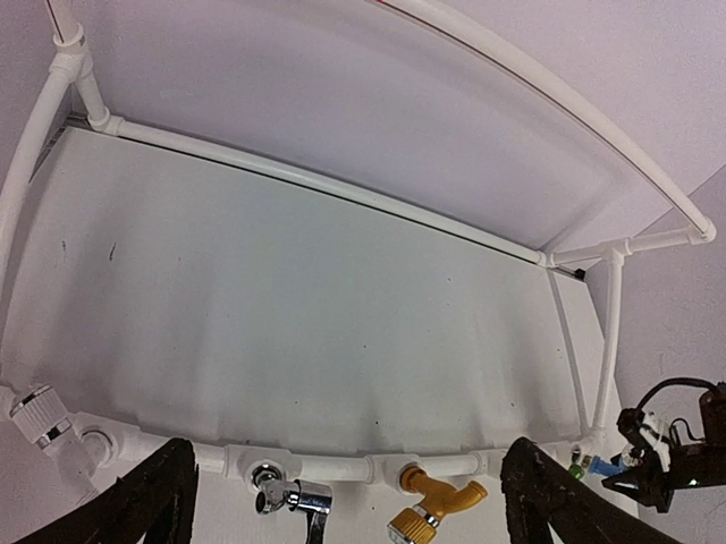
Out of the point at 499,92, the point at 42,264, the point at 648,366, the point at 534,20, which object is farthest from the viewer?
the point at 648,366

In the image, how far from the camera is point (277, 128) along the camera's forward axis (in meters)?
0.542

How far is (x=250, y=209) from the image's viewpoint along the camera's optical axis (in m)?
0.514

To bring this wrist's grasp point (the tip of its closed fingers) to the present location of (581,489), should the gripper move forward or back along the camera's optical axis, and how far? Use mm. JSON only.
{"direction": "back", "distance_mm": 30}

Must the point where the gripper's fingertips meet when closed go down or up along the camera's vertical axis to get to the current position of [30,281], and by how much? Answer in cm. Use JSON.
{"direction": "up", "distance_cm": 3.3}

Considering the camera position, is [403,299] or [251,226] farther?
[403,299]

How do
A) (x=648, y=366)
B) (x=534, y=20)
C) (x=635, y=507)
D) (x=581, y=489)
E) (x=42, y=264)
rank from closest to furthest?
(x=581, y=489), (x=42, y=264), (x=534, y=20), (x=635, y=507), (x=648, y=366)

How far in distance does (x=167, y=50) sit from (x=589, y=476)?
0.936 meters

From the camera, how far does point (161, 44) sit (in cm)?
41.1

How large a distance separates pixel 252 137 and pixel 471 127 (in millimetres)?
331

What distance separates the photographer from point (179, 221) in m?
0.454

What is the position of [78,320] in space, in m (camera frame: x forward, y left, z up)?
(0.335, 0.290, -0.058)

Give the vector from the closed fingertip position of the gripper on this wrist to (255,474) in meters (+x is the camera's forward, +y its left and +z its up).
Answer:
(0.198, 0.084, -0.128)

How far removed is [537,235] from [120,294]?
75.4 cm

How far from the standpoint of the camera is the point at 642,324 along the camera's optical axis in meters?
0.695

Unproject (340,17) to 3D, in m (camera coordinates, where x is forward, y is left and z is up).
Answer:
(0.402, 0.015, 0.299)

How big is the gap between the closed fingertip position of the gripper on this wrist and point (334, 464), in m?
0.304

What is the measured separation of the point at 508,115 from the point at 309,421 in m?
0.497

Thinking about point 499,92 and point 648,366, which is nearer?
point 499,92

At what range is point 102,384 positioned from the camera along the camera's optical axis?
0.316 m

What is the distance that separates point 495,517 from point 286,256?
45.1 cm

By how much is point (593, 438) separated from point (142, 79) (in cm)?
91.6

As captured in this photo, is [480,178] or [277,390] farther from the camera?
[480,178]

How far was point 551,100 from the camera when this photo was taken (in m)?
0.284

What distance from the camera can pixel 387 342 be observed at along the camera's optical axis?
0.496m

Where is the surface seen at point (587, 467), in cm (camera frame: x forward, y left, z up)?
(42.1, -32.7, -28.3)

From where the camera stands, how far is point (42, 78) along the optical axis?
0.301m
